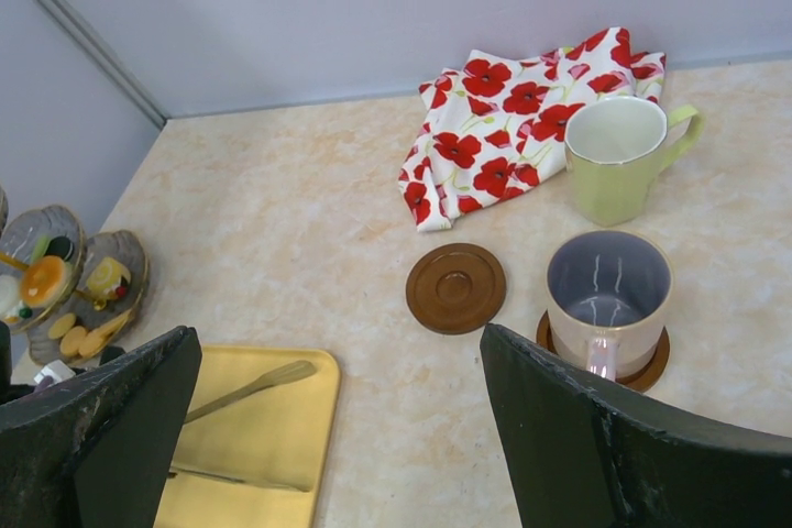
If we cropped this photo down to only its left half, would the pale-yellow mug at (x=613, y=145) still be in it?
no
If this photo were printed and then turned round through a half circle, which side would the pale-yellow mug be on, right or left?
left
